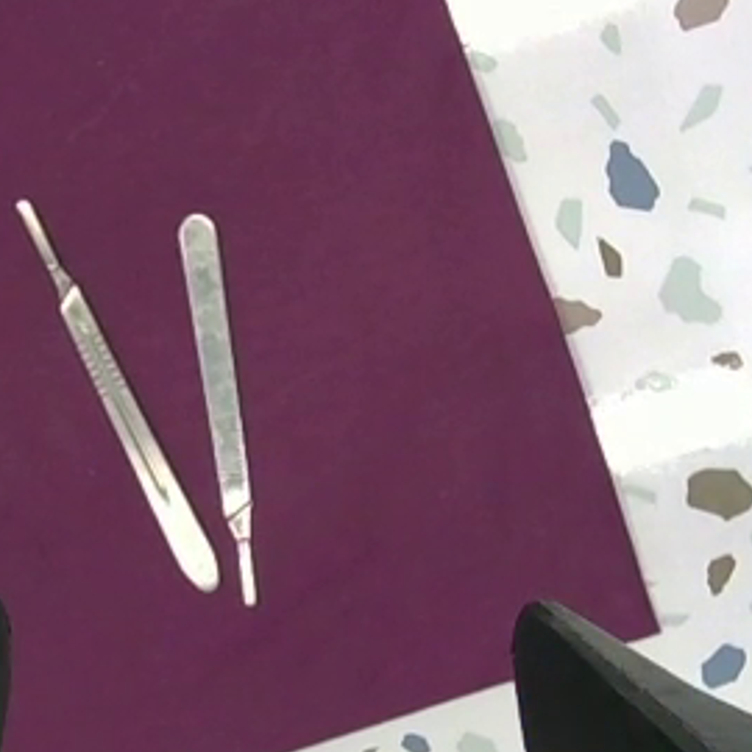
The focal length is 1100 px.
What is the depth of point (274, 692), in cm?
36.8
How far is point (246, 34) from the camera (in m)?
0.317
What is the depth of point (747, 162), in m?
0.314
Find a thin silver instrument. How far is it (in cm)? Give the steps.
Pixel: (182, 530)
Opposite edges: (19, 205), (211, 589)
Span in the image = √((211 − 19)² + (589 − 205)²) = 429 px
Real span ≈ 13.5 cm
Depth = focal length × real span / span in the image = 1100 × 13.5 / 429 = 34.6 cm
